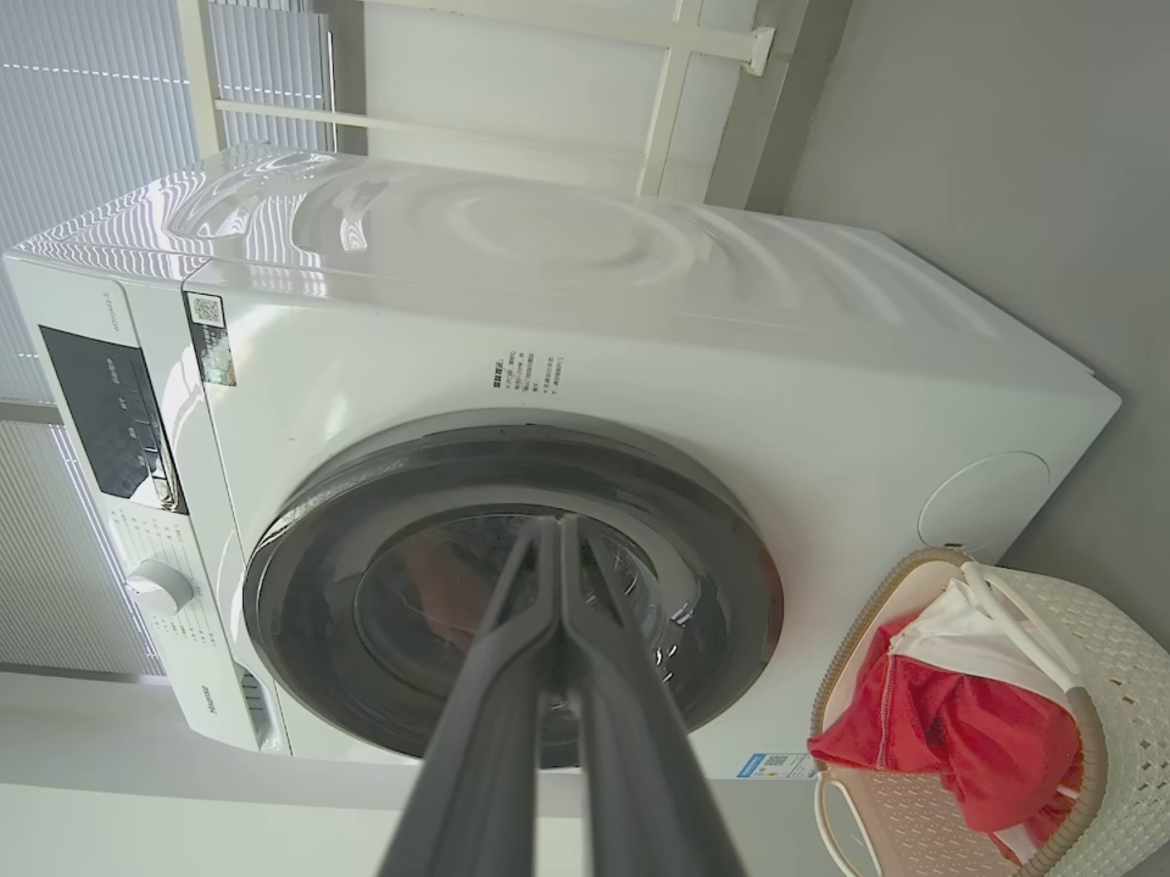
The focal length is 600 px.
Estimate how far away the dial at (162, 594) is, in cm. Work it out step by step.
Real size ~ 5.1 cm
Edge pixels: (138, 567), (178, 611)
Apparent size = sqrt((178 - 138)**2 + (611 - 567)**2) = 59 px
Depth = focal length * real size / apparent size = 600 * 5.1 / 59 = 51.9 cm
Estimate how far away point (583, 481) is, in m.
0.413
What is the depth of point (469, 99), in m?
1.108
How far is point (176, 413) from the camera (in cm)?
42.3
